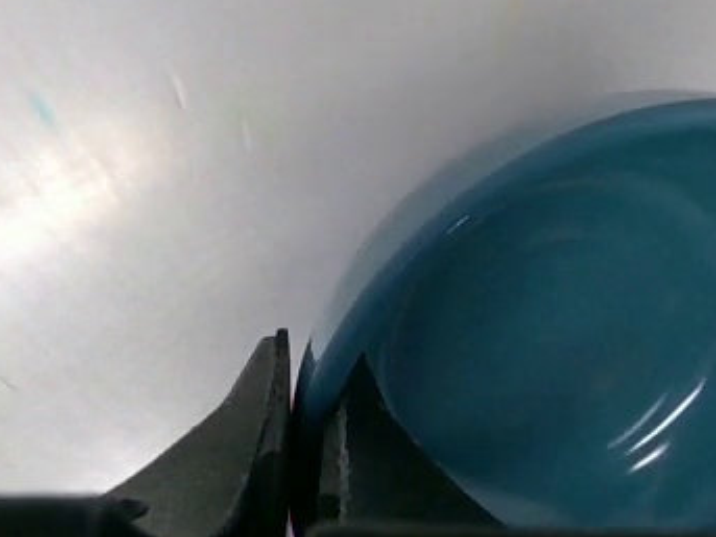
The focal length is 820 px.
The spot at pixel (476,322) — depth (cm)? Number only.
16.1
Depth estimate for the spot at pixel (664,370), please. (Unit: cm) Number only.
17.0
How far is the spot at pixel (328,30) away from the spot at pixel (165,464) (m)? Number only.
0.166
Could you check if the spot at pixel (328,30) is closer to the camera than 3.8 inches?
no
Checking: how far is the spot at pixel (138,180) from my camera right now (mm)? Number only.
227
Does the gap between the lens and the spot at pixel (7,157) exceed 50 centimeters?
no
